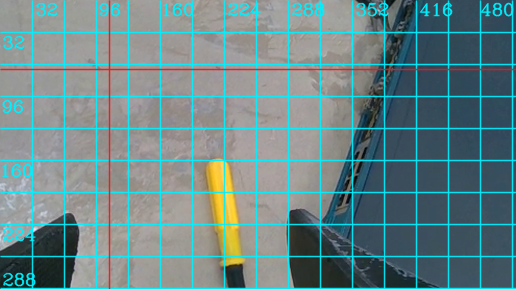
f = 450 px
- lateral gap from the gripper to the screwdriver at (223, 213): Right: 1.9 centimetres.
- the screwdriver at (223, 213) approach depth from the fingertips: 10.6 centimetres.
